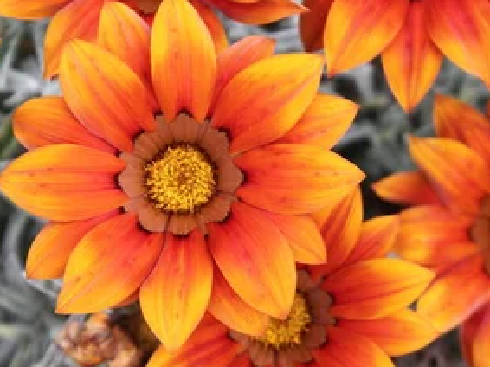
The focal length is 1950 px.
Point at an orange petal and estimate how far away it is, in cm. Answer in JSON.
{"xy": [63, 182], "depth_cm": 44.2}
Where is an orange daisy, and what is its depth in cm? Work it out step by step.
Location: (177, 170)
Endpoints: (11, 198), (343, 132)
Apparent size = √((343 − 11)² + (198 − 132)²) = 338 px
Actual size ≈ 7.8 cm
Depth = focal length × actual size / apparent size = 1950 × 7.8 / 338 = 45.0 cm
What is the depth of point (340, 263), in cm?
47.7
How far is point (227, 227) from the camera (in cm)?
45.1
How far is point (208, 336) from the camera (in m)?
0.47
